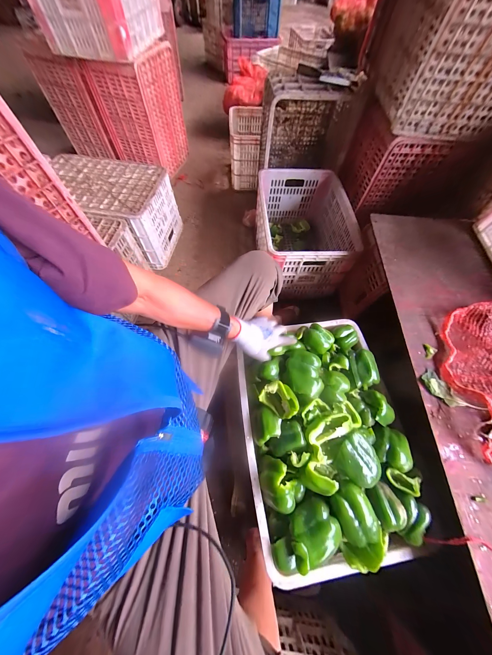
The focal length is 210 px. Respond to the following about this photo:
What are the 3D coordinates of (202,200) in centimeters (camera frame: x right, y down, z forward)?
(-26.4, -77.7, 130.5)

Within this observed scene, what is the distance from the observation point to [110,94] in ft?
3.435

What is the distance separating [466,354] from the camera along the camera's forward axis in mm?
493

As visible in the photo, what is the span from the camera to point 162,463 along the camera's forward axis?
0.746 feet

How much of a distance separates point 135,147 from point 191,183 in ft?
1.118

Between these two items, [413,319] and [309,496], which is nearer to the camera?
[309,496]

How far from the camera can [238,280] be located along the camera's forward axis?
48.3 cm

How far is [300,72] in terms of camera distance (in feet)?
2.685

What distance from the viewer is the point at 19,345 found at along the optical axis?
13.4cm

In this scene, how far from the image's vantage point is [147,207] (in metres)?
0.824

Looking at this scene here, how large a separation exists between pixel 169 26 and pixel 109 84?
2.932 feet

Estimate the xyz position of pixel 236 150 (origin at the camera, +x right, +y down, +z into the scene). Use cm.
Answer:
(-5.1, -93.1, 112.5)

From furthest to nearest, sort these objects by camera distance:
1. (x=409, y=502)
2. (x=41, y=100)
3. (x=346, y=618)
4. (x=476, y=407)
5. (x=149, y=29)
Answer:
(x=41, y=100) > (x=149, y=29) > (x=346, y=618) > (x=476, y=407) > (x=409, y=502)

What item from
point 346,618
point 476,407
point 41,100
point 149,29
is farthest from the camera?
point 41,100

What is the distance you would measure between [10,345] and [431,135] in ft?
3.517

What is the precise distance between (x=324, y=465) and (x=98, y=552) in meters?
0.407

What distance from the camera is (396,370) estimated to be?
0.846 metres

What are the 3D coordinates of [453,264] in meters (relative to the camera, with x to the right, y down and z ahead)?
(0.624, -0.189, 0.644)

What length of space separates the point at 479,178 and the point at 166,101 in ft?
4.784

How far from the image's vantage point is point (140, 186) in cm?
86.3

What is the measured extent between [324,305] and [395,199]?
0.496m

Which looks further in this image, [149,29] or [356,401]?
[149,29]
